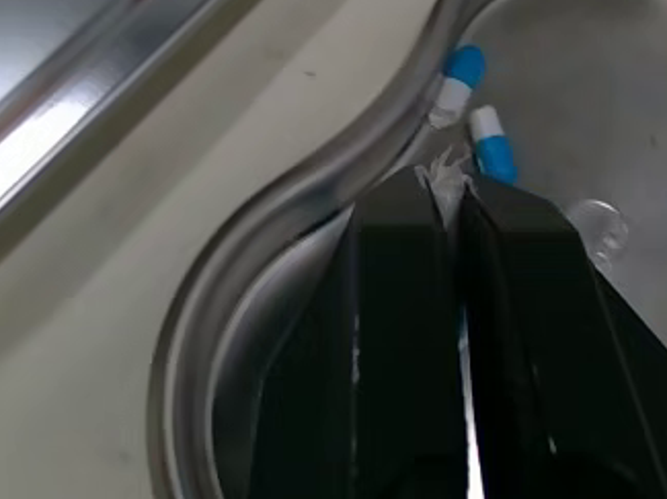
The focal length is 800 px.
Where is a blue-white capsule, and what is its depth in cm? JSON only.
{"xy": [466, 66], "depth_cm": 18.4}
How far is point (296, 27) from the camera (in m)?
0.195
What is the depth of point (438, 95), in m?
0.177
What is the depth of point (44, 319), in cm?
16.1
